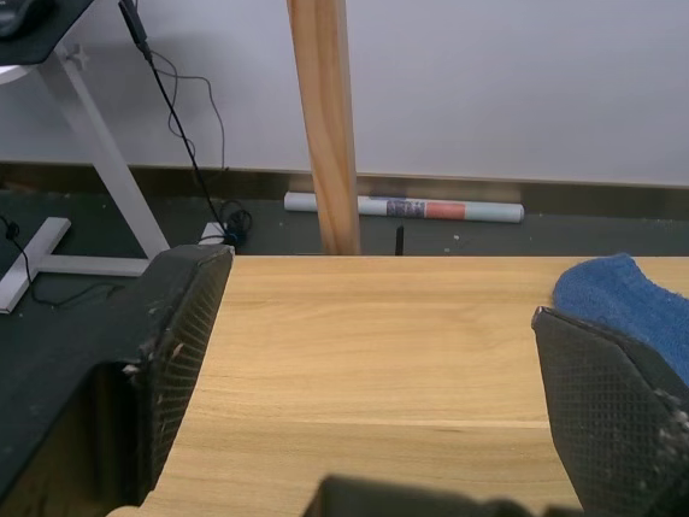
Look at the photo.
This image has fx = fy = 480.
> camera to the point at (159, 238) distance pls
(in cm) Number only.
93.2
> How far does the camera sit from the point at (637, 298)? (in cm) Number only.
23.9
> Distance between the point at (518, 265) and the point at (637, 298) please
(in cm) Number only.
6.5
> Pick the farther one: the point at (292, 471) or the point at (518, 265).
point at (518, 265)
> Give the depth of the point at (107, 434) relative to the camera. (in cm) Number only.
6.2
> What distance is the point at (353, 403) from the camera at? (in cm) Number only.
23.6
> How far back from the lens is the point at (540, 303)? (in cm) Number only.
26.0
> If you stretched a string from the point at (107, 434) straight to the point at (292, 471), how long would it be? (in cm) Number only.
17.4
